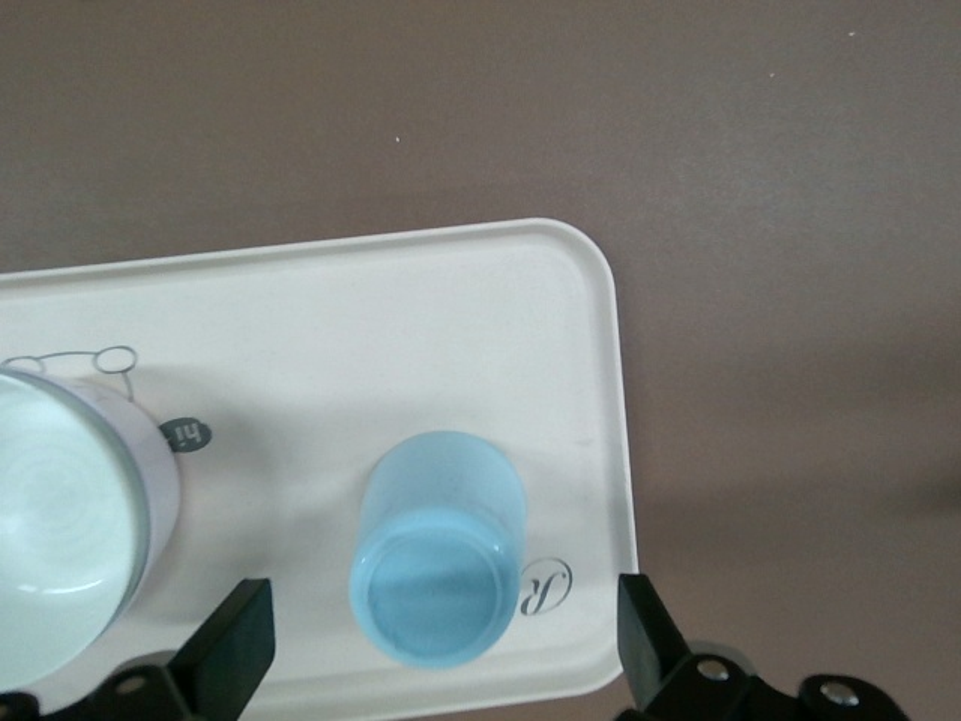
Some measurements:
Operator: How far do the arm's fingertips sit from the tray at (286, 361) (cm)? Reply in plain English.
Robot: Measured at the fingertips, my distance to the tray at (286, 361) is 14.0 cm.
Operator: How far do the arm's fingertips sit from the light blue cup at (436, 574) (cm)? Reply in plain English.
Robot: Straight-line range from the fingertips to the light blue cup at (436, 574): 2.0 cm.
